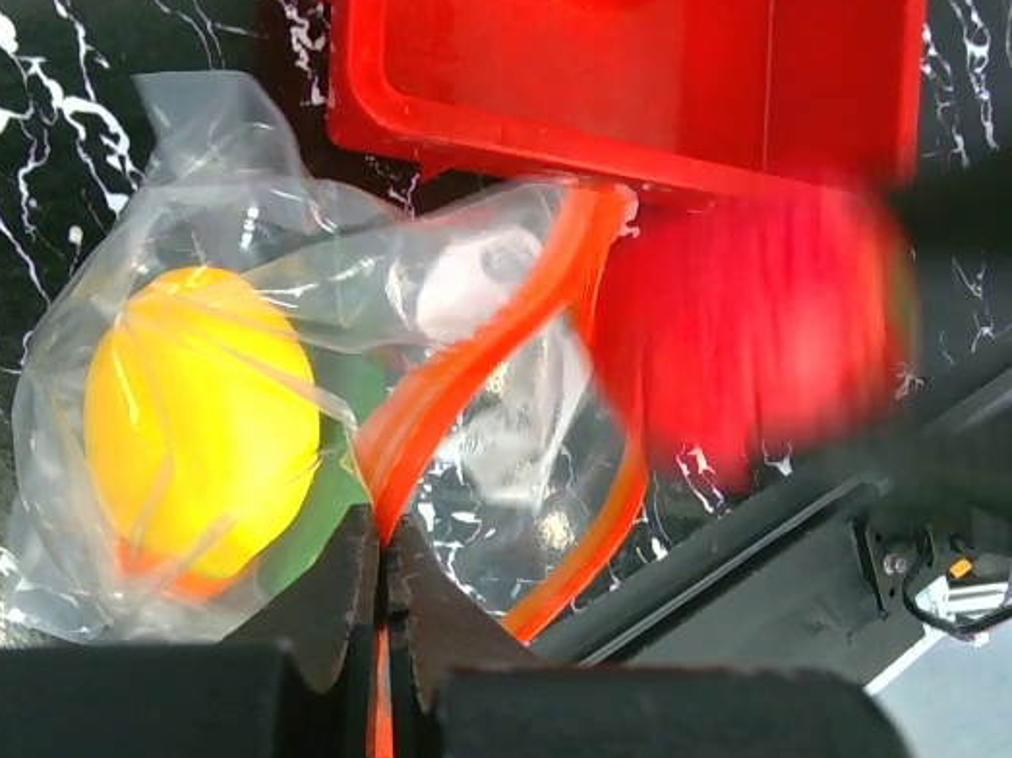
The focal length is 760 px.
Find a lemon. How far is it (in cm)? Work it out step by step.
Pixel: (202, 428)
Opposite edges: (109, 517), (291, 327)
Span in the image = √((291 - 109)² + (517 - 327)²) = 263 px
Actual span ≈ 7.4 cm
Depth = focal length · actual span / span in the image = 760 · 7.4 / 263 = 21.4 cm
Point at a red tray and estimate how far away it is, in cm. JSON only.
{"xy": [730, 74], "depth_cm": 41.1}
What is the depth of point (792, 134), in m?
0.406
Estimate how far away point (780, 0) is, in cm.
41.4
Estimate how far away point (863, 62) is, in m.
0.371
